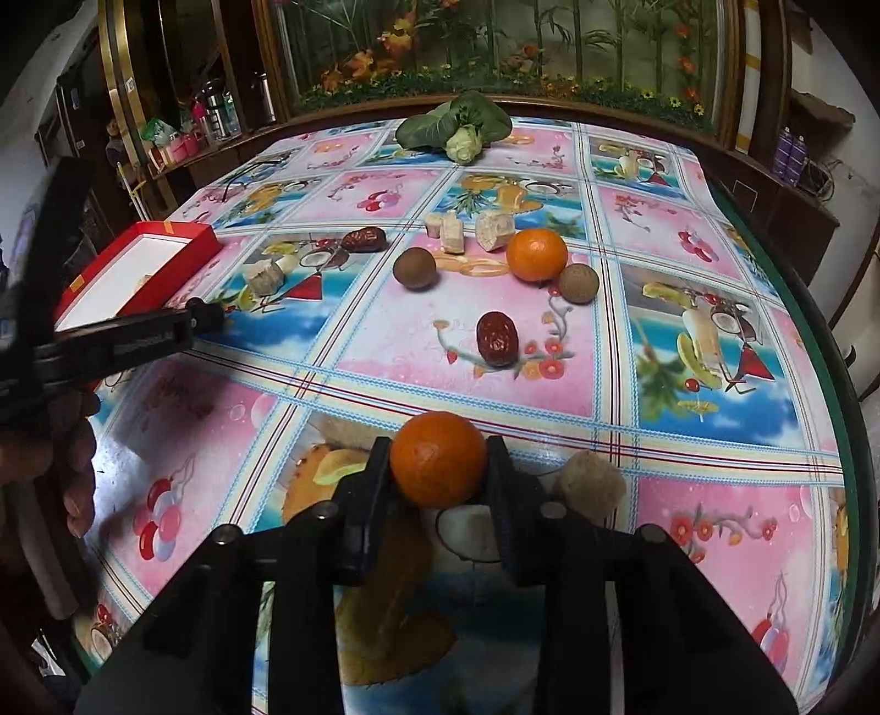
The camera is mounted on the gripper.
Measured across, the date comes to 0.7 inches.
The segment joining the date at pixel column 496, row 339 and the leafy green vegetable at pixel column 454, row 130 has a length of 11.8 inches.
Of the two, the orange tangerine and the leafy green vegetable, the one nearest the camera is the orange tangerine.
